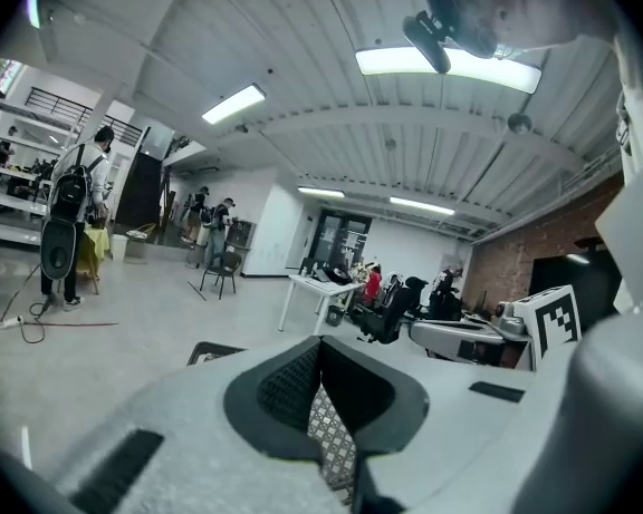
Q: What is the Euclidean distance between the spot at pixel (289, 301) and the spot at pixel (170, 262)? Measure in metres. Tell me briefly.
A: About 2.87 m apart.
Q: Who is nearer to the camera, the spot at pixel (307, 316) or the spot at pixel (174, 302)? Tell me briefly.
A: The nearer one is the spot at pixel (174, 302).
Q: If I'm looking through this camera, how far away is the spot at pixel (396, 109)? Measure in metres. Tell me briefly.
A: The camera is 1.39 m from the spot at pixel (396, 109).
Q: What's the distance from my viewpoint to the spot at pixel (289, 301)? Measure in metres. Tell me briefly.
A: Estimated at 2.07 m.
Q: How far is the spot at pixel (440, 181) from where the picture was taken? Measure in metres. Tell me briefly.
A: I'd estimate 2.49 m.
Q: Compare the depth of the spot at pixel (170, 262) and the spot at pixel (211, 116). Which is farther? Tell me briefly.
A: The spot at pixel (170, 262) sits farther back.
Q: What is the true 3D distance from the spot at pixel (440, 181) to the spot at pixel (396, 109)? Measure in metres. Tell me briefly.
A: My estimate is 1.71 m.
